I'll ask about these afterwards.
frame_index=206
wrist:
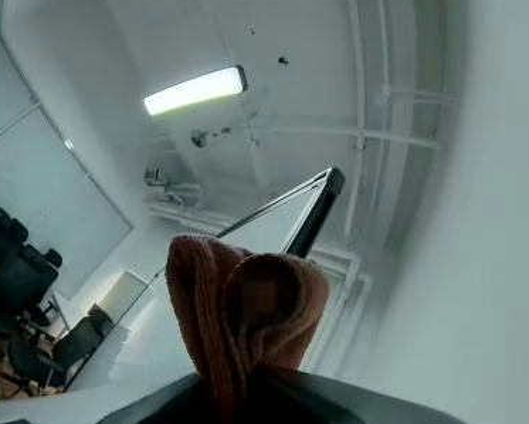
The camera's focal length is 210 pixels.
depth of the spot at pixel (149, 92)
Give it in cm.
The spot at pixel (149, 92) sits about 306 cm away.
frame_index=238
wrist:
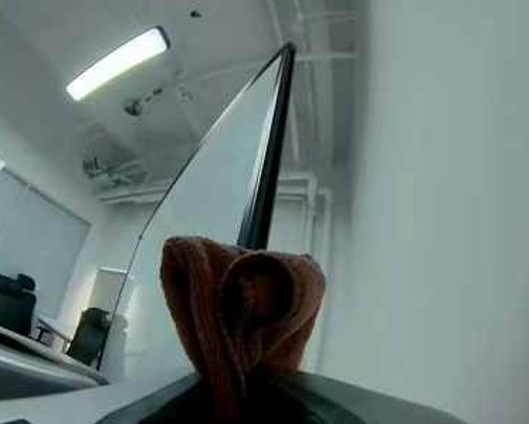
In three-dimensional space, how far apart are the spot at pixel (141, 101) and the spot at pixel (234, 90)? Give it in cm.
Best guess: 107 cm.
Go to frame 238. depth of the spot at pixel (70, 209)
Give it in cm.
Maybe 269 cm.
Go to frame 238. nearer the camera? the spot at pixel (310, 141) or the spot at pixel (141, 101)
The spot at pixel (141, 101) sits closer.
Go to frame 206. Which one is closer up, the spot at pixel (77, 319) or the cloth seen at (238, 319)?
Closer: the cloth seen at (238, 319)
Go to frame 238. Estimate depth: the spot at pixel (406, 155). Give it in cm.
Roughly 82 cm.
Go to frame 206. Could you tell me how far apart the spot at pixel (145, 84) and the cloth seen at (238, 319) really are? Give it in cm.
Around 402 cm, point to point.
